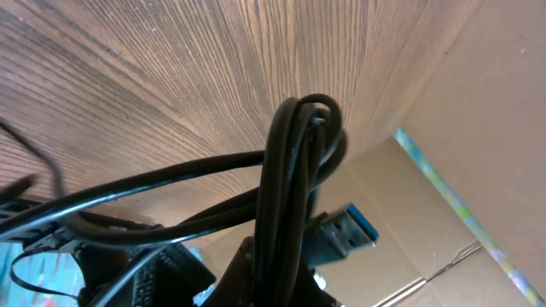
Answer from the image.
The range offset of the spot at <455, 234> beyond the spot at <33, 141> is 62 cm.
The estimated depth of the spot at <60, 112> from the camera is 25 cm.
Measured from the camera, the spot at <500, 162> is 65 cm away.
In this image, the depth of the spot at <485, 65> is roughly 55 cm.
